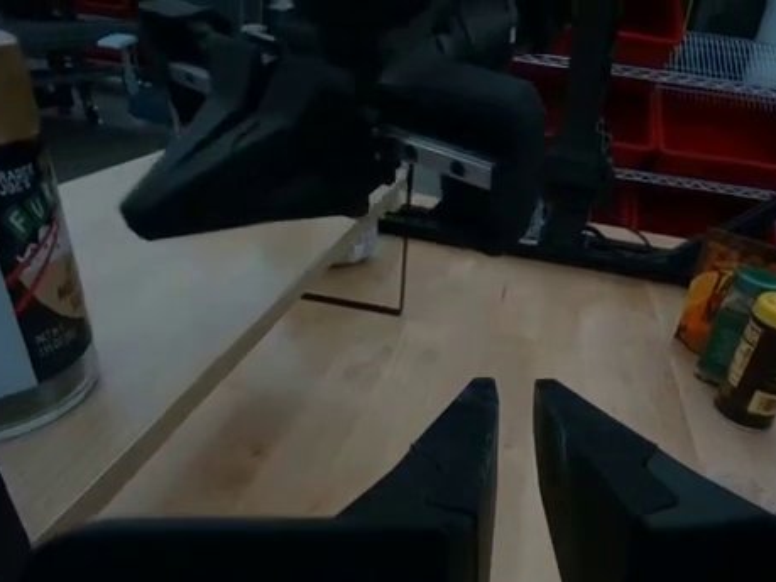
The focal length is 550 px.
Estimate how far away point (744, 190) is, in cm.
184.1
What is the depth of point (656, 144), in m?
1.851
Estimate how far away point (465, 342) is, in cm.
53.5
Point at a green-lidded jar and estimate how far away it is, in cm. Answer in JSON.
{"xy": [754, 280], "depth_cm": 47.1}
